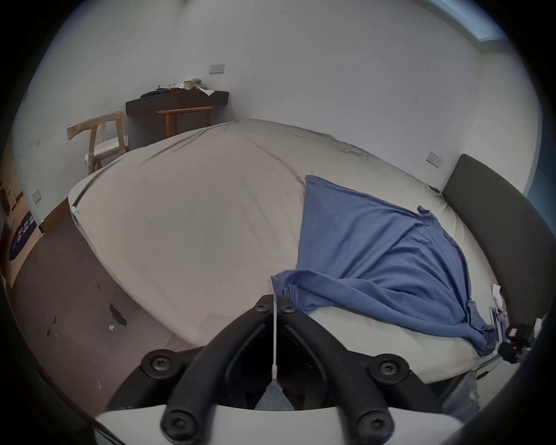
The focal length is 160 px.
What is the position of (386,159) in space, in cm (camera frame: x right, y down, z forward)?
(95.0, -56.0, 118.4)

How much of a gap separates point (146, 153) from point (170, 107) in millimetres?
751

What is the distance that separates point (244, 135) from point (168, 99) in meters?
0.789

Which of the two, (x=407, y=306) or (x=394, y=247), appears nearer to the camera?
(x=407, y=306)

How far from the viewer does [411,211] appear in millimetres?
519

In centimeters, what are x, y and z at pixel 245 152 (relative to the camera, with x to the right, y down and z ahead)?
(-12.2, -26.2, 56.8)

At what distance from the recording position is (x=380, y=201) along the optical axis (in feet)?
1.574

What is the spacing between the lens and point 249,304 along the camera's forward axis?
193mm

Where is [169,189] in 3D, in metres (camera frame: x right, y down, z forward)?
(-0.258, -0.081, 0.333)

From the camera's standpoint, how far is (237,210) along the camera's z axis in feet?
1.053

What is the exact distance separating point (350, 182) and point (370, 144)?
0.962 m

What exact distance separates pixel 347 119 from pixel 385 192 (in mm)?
914

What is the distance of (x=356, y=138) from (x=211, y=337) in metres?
1.530

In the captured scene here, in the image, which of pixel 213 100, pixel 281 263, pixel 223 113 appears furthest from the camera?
pixel 223 113

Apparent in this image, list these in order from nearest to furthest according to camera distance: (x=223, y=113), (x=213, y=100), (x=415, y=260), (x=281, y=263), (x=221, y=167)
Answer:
(x=281, y=263) → (x=415, y=260) → (x=221, y=167) → (x=213, y=100) → (x=223, y=113)

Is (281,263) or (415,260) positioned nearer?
(281,263)

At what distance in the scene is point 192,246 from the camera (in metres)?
0.238

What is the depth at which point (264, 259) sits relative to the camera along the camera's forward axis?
0.249 meters

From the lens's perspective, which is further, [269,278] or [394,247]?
[394,247]

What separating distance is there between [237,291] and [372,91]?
1551mm

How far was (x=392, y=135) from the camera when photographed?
104.3 cm

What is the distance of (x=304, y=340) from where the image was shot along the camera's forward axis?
0.201ft

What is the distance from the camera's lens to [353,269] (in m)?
0.262
